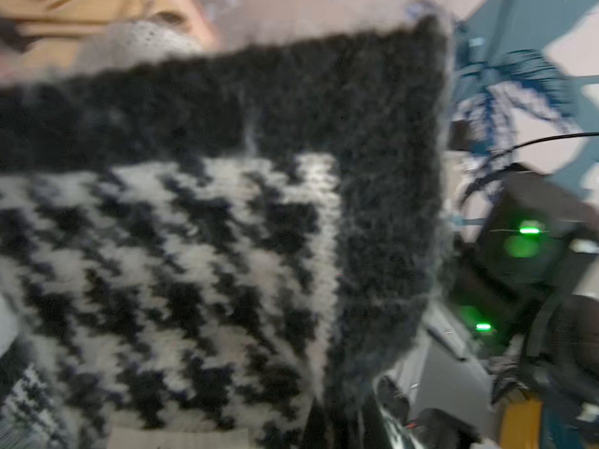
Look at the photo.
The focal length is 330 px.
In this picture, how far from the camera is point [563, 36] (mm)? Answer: About 336 millimetres
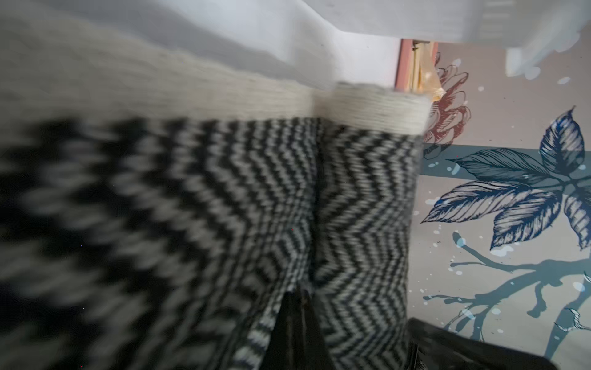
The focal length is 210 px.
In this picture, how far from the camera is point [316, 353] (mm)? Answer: About 60 millimetres
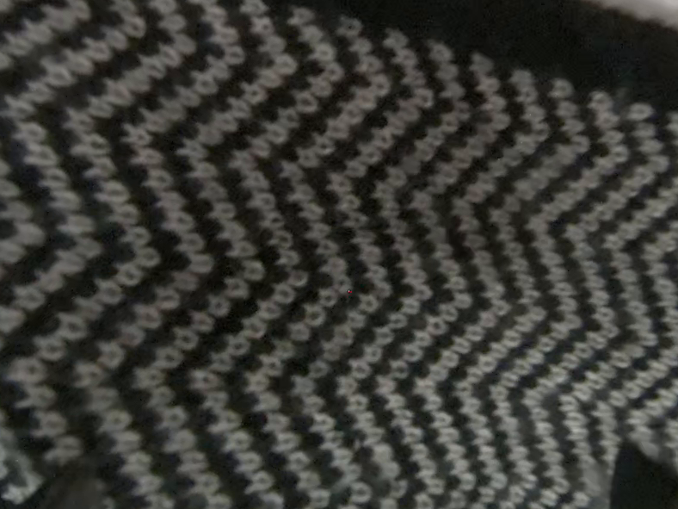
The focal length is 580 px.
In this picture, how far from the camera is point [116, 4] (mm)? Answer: About 111 millimetres
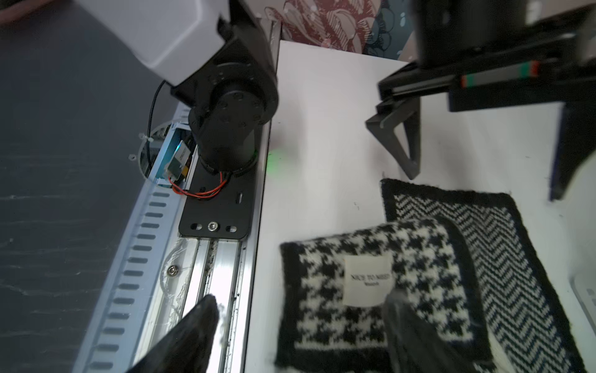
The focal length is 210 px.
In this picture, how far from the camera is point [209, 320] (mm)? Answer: About 88 millimetres
